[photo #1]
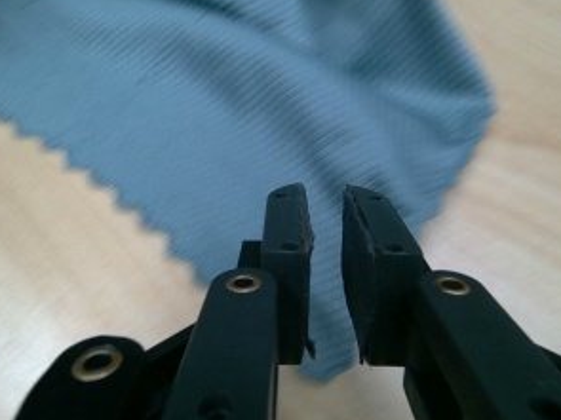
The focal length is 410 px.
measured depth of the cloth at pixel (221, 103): 16.3 cm
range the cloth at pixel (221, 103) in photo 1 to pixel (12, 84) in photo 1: 8.8 cm
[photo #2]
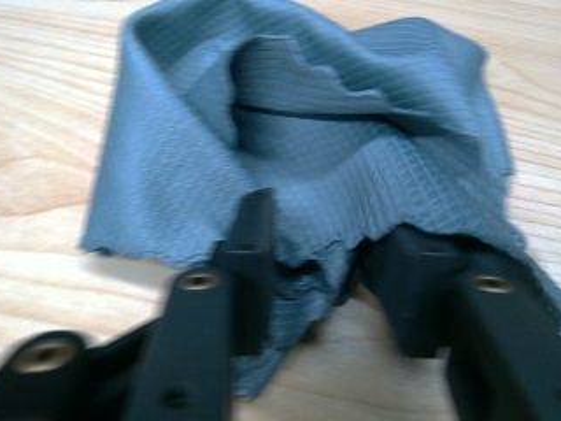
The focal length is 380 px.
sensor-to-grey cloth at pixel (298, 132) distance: 10.9 cm
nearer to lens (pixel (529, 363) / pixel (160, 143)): pixel (529, 363)
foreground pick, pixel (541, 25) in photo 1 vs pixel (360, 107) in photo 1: pixel (360, 107) in photo 1
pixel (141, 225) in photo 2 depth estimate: 9.6 cm
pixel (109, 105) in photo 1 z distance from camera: 16.4 cm
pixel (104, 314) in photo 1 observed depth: 12.4 cm
